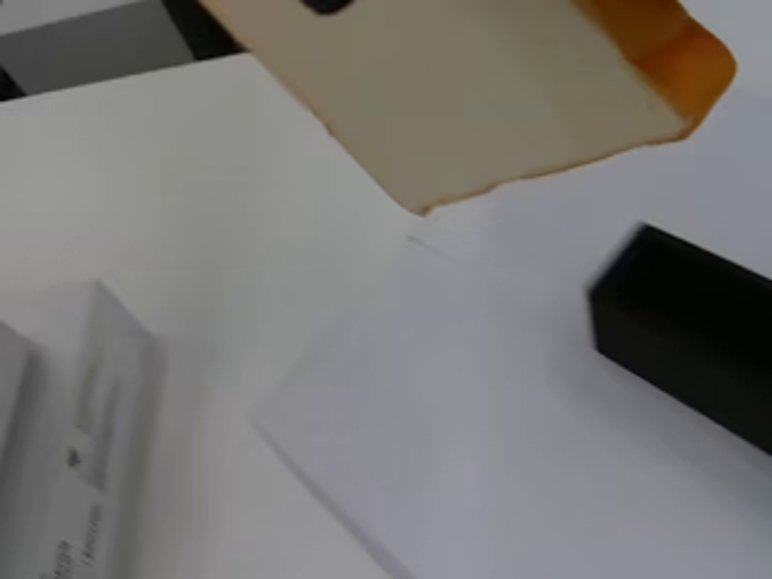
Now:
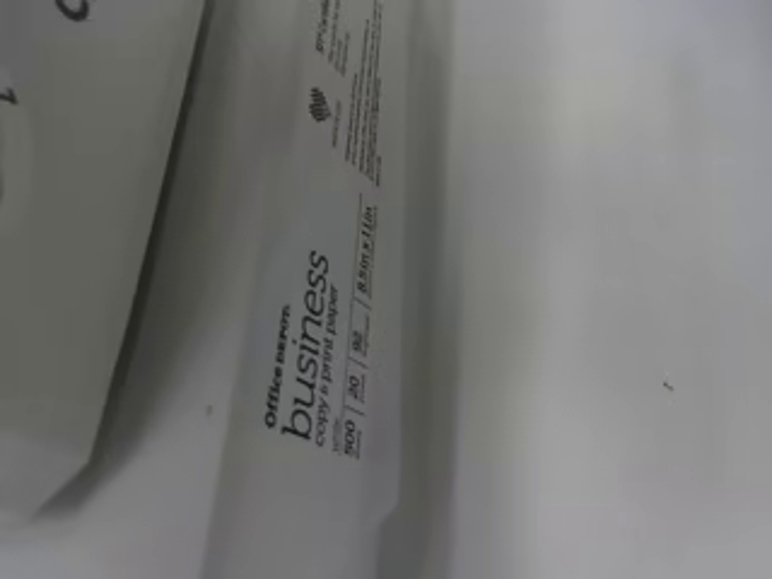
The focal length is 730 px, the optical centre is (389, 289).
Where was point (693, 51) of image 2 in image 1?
[265, 442]
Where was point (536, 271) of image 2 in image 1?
[177, 547]
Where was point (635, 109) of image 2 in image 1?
[237, 467]
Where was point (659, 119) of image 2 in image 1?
[245, 475]
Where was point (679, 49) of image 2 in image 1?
[261, 439]
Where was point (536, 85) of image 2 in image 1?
[199, 441]
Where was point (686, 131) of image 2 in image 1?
[253, 484]
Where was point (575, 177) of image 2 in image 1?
[204, 498]
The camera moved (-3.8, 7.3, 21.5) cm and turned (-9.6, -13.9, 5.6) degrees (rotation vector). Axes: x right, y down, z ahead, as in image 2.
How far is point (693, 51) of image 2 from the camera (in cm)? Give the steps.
Same point in image 1: (265, 442)
Lens distortion: small
With the camera's turn undone = (265, 442) rotated by (9.6, 13.9, -5.6) degrees = (453, 319)
Disparity in y = 319 - 51 = 268 px
Pixels from centre = 319 - 289 = 30 px
Depth = (focal length * move down - pixels from centre * move ahead) / disparity = (730 * 7.3 - 30 * 21.5) / 268 = (5329 - 645) / 268 = 4684 / 268 = 17.5 cm
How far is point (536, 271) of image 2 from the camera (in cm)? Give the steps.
Same point in image 1: (177, 547)
Lens distortion: small
With the camera's turn undone = (177, 547) rotated by (9.6, 13.9, -5.6) degrees = (383, 419)
Disparity in x = 383 - 536 = -153 px
Pixels from centre = 383 - 389 = -6 px
Depth = (focal length * move right - pixels from centre * move ahead) / disparity = (730 * (-3.8) - (-6) * 21.5) / (-153) = (-2774 - (-129)) / (-153) = -2645 / (-153) = 17.3 cm
